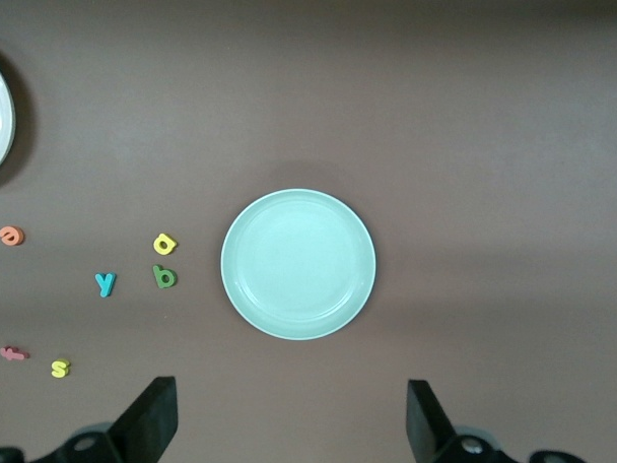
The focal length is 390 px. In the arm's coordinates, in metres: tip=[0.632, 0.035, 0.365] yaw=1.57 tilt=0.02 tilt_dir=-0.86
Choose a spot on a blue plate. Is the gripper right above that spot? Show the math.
Blue plate: pixel (296, 251)
Where the gripper would land: (314, 255)
Offset right in the image ~ -0.023 m
Offset up in the image ~ 0.006 m
Image right, in the arm's axes = (cos(yaw), sin(yaw)) = (cos(1.57), sin(1.57)) = (0.001, 1.000)
Image up, in the arm's axes = (-sin(yaw), cos(yaw)) = (-1.000, 0.001)
Move = offset right * image right + offset up * image up = -0.023 * (0.001, 1.000) + 0.006 * (-1.000, 0.001) = (-0.006, -0.023) m
Target = tip + move = (0.632, 0.035) + (-0.006, -0.023) = (0.626, 0.012) m
Distance to move = sqrt((-0.006)**2 + (-0.023)**2) = 0.024 m
Lined up (within 0.02 m)? 0.024 >= 0.02, so no
